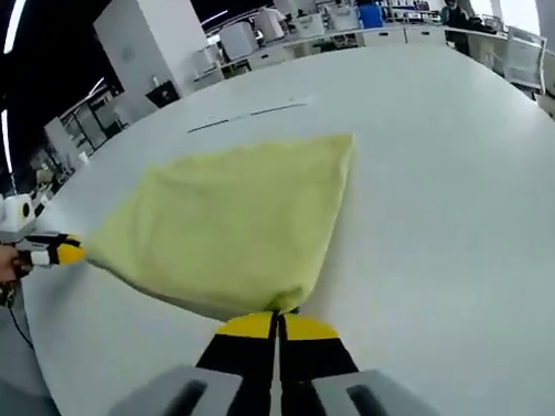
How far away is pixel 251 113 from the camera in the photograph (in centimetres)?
44.4

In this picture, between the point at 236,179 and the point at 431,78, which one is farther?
the point at 431,78

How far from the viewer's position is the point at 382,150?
22.0 centimetres

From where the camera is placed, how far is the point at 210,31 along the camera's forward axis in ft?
15.11

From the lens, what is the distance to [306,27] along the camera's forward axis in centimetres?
164.9

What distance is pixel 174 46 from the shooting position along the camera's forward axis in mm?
2123

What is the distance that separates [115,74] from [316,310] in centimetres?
370.0

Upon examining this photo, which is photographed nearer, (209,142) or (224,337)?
(224,337)

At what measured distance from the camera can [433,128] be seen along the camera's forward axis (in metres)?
0.22

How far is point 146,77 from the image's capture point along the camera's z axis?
2246 millimetres

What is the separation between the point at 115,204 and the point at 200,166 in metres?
0.22

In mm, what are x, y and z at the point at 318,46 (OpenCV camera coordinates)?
(763, -2952, 3477)

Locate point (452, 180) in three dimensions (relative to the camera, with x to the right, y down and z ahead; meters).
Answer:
(0.152, -0.023, 0.159)

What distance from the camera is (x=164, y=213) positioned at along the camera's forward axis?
0.26 m

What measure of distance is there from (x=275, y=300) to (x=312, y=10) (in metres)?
6.95

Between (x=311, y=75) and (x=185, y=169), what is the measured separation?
0.43 metres

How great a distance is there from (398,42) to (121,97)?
11.476ft

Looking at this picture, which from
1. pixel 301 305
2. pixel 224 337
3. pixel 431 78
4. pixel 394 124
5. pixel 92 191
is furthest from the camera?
pixel 92 191

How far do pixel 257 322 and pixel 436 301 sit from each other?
0.334 feet

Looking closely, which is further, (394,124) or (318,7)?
(318,7)

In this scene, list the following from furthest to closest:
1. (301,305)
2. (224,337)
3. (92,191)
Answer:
1. (92,191)
2. (301,305)
3. (224,337)

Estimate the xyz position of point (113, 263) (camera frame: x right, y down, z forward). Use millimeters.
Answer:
(-196, 67, 223)

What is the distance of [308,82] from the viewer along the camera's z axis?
50.0cm
